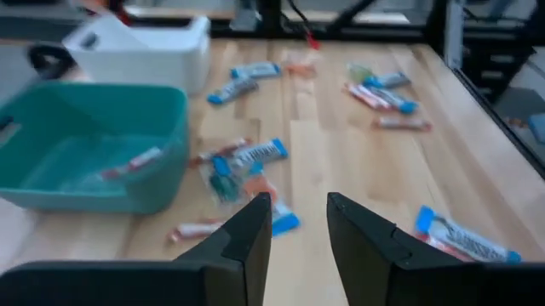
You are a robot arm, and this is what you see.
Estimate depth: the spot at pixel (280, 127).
Measured from the camera, the spot at pixel (280, 127) is 401 mm away.
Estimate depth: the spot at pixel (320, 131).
Measured from the camera, the spot at pixel (320, 131) is 399 mm away.
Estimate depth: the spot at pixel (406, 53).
Measured from the camera, the spot at pixel (406, 53) is 575 mm away.
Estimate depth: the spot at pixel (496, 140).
Measured from the camera, the spot at pixel (496, 140) is 393 mm away.
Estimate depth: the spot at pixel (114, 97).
Measured from the camera, the spot at pixel (114, 97) is 338 mm away.
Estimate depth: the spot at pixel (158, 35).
Measured from the camera, the spot at pixel (158, 35) is 503 mm away.
